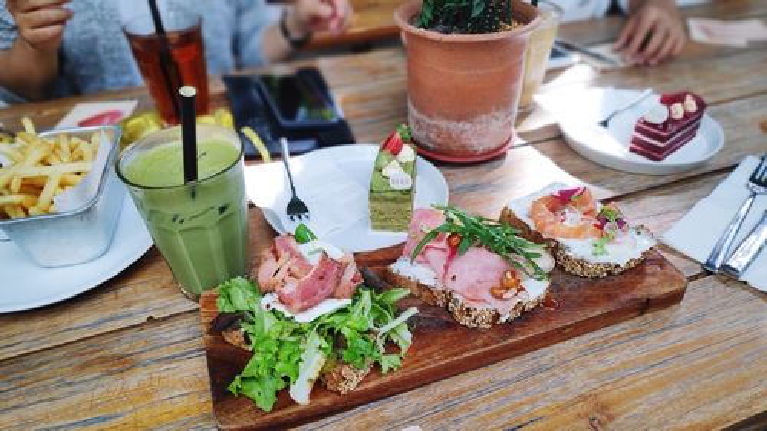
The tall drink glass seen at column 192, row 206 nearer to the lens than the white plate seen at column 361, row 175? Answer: yes
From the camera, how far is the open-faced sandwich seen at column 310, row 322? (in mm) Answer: I'd say 427 mm.
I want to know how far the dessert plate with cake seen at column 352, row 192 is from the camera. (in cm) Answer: Approximately 57.9 cm.
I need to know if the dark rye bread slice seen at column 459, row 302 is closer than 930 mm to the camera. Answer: yes
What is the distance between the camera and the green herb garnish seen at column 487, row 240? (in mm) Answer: Approximately 465 mm.
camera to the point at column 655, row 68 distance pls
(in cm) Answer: 81.0 cm or so.
